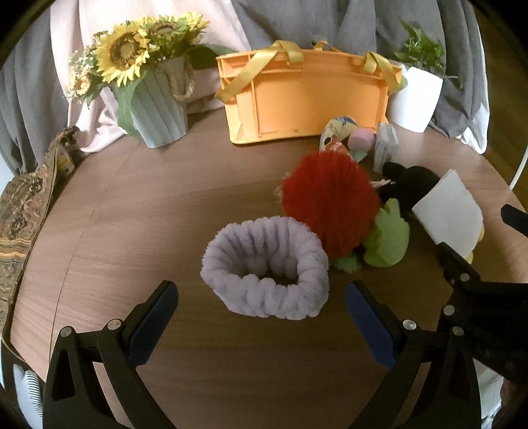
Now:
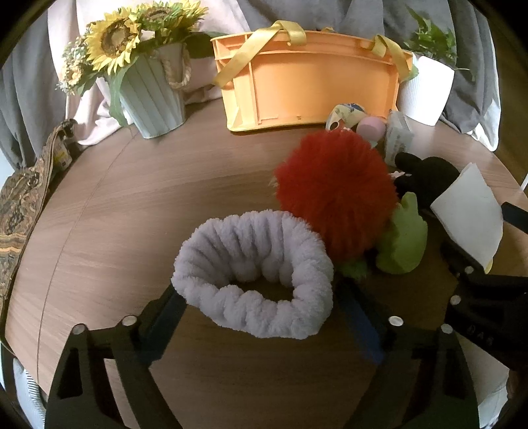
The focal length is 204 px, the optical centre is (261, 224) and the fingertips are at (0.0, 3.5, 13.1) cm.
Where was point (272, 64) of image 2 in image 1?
[272, 82]
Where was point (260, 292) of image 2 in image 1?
[273, 279]
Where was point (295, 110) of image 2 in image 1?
[292, 124]
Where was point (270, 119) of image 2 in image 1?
[270, 132]
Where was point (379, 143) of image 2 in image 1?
[368, 153]
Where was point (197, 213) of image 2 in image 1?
[206, 219]
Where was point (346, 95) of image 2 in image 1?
[339, 109]
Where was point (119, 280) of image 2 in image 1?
[136, 281]
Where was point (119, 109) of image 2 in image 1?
[130, 120]
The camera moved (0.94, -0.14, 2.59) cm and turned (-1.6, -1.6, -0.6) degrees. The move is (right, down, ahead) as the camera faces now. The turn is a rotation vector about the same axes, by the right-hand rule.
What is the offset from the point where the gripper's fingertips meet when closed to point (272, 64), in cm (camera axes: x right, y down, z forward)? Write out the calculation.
Same point in image 1: (272, 82)
Lens distortion: too large to triangulate
Depth ≈ 18.7 cm
Right of the camera ≈ 1.3 cm
Down from the camera ≈ -19.1 cm
From the fingertips = (right, down, depth) − fingertips = (1.3, -19.1, 18.7) − (0.0, 3.5, 13.1) = (1.3, -22.6, 5.6) cm
Would closing now pinch that exact spot? no
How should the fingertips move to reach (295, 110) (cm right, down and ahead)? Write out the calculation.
Same point in image 1: (292, 124)
Lens distortion: too large to triangulate
Depth ≈ 24.4 cm
Right of the camera ≈ 4.6 cm
Down from the camera ≈ -15.6 cm
From the fingertips = (right, down, depth) − fingertips = (4.6, -15.6, 24.4) − (0.0, 3.5, 13.1) = (4.6, -19.1, 11.3) cm
Would closing now pinch that exact spot? no
